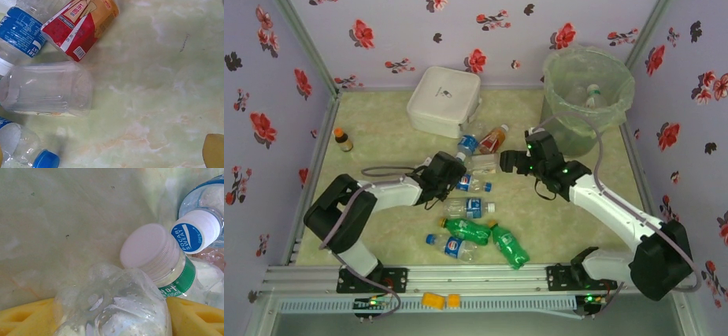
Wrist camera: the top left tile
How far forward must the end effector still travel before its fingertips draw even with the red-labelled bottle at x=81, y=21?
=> 174 millimetres in the pointing direction.
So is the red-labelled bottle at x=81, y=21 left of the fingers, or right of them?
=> left
